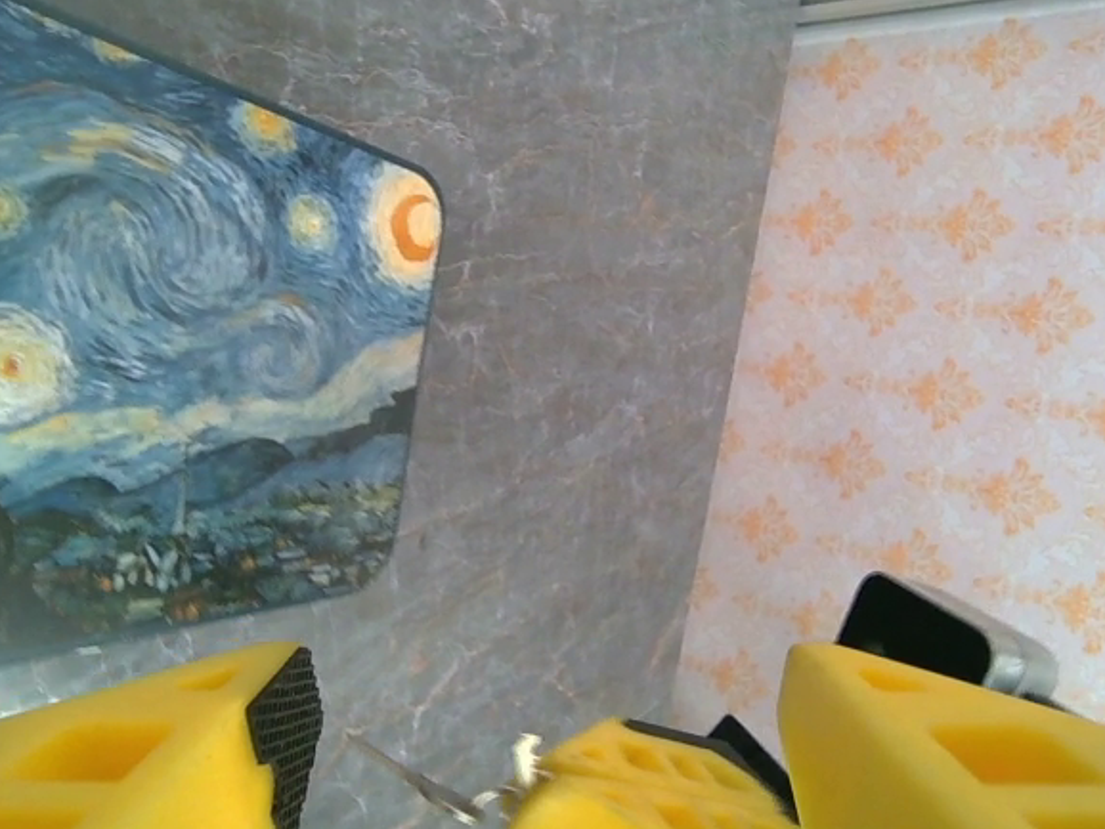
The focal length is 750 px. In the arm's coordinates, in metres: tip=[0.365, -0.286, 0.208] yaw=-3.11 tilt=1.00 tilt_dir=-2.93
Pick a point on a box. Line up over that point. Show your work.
Box: at (165, 319)
Going straight down, the gripper lands at: (86, 482)
Offset right in the picture ≈ 0.023 m
Offset up in the picture ≈ 0.030 m
Picture right, in the arm's axes = (cos(yaw), sin(yaw)) = (cos(-3.11), sin(-3.11)) = (-1.000, -0.032)
Picture up, in the arm's axes = (-sin(yaw), cos(yaw)) = (0.032, -1.000)
Move = offset right * picture right + offset up * picture up = 0.023 * (-1.000, -0.032) + 0.030 * (0.032, -1.000) = (-0.022, -0.031) m
Target = tip + move = (0.365, -0.286) + (-0.022, -0.031) = (0.343, -0.317) m
Distance to move = sqrt((-0.022)^2 + (-0.031)^2) = 0.038 m
Lined up already (within 0.02 m)? 0.038 >= 0.02, so no
